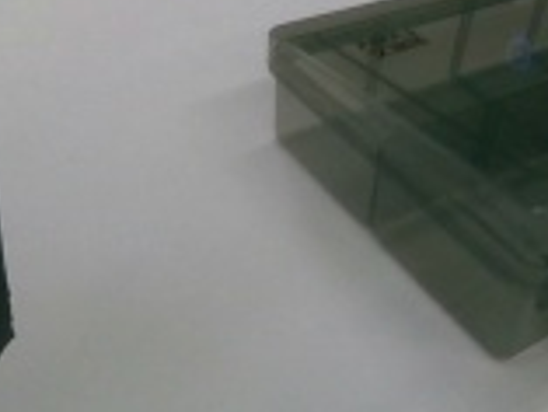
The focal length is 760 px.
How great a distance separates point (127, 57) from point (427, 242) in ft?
0.577

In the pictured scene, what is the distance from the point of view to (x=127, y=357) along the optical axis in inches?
8.64

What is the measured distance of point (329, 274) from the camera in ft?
0.812

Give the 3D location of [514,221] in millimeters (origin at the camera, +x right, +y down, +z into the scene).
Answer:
(64, 4, 199)

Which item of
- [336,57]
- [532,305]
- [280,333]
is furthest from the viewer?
[336,57]

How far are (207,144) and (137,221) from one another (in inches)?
1.94

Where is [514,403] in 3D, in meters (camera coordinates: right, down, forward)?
(0.067, 0.055, 0.214)

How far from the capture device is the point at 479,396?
216mm

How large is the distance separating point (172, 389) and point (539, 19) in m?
0.248

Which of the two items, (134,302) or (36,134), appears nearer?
(134,302)

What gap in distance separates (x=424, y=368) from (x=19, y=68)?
0.215 m

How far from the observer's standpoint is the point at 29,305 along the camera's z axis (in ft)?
0.761

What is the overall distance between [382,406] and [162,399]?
6.0 cm

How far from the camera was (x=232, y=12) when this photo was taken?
1.242 ft

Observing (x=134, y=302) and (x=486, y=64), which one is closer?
(x=134, y=302)

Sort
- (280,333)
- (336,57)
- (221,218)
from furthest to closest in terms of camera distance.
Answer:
1. (336,57)
2. (221,218)
3. (280,333)

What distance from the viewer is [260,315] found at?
233 millimetres

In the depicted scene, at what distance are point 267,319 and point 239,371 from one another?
0.021 metres

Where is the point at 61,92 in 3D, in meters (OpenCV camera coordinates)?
(-0.088, -0.048, 0.315)

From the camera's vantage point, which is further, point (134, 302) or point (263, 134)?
point (263, 134)

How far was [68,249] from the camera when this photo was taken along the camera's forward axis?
24.9cm

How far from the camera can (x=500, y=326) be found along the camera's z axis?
216 mm

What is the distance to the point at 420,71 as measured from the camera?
0.328 metres
